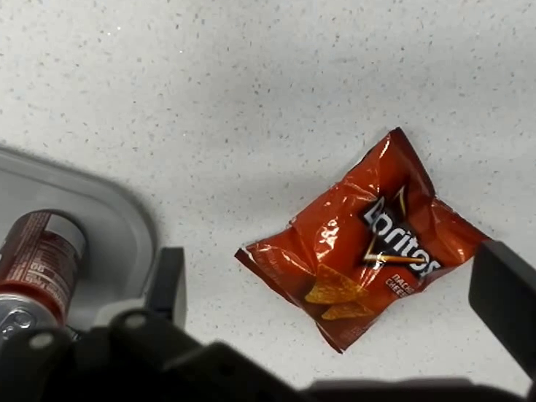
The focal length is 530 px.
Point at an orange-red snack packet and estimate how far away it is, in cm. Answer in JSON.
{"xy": [362, 248], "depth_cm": 38.2}
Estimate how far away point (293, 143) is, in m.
0.381
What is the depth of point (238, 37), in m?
0.345
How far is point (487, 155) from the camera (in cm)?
39.4
